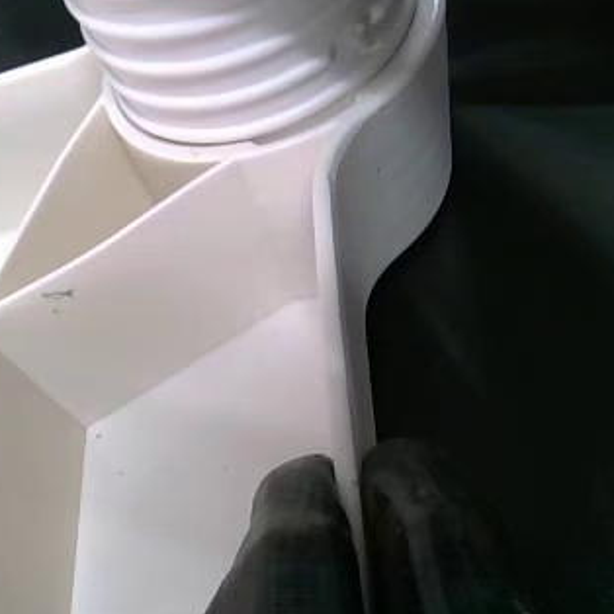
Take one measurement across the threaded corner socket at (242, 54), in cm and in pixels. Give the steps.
Real span ≈ 4.8 cm
Opposite edges: (96, 54), (392, 54)
Apparent span = 392 - 96 = 296 px
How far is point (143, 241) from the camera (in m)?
0.129
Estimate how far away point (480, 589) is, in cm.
6.3
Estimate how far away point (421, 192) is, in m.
0.144
